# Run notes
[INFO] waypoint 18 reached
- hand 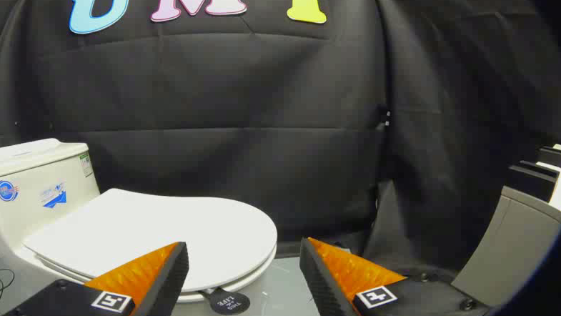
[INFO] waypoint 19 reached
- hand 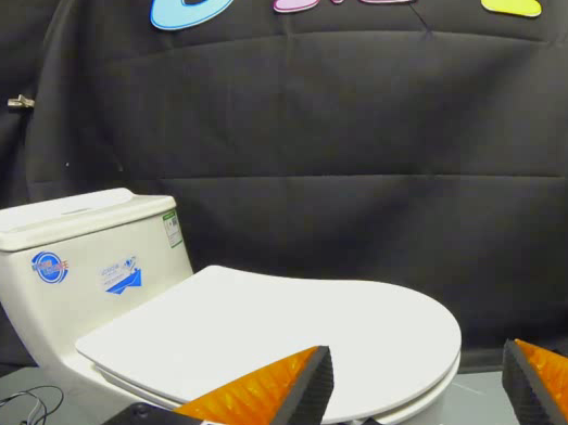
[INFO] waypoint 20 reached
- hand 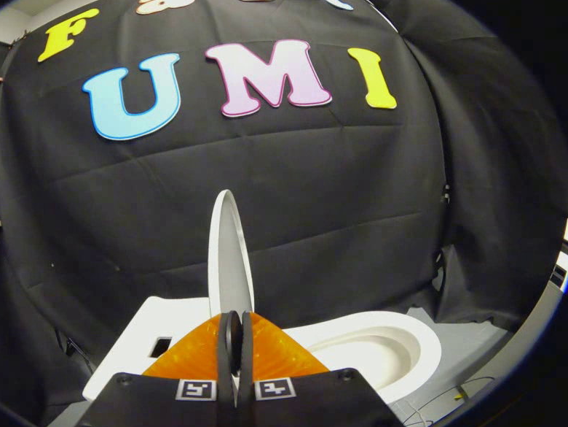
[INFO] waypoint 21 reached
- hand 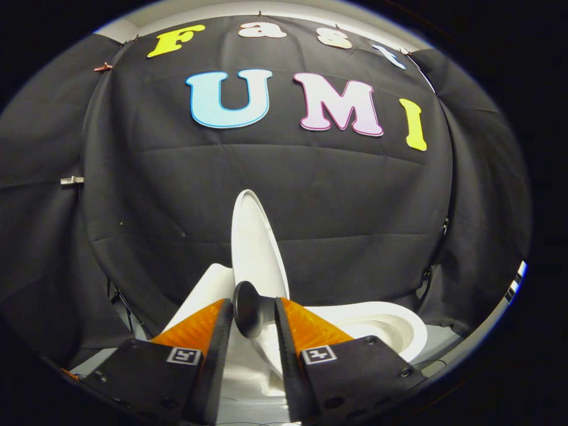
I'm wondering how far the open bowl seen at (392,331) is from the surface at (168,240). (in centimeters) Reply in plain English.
Close to 88.4 cm.

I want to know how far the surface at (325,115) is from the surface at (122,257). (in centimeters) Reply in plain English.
Around 109.2 cm, point to point.

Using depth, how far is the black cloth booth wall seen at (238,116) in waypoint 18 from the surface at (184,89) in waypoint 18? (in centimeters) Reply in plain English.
approx 21.0 cm

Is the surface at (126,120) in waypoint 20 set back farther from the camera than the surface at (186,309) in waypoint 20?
Yes.

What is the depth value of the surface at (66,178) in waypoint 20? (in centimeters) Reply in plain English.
About 49.1 cm.

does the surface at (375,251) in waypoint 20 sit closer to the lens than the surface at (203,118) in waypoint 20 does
No.

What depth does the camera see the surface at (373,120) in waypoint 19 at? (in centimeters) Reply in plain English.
That's 73.4 cm.

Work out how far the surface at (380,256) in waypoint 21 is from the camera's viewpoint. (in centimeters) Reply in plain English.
79.8 cm from the camera.

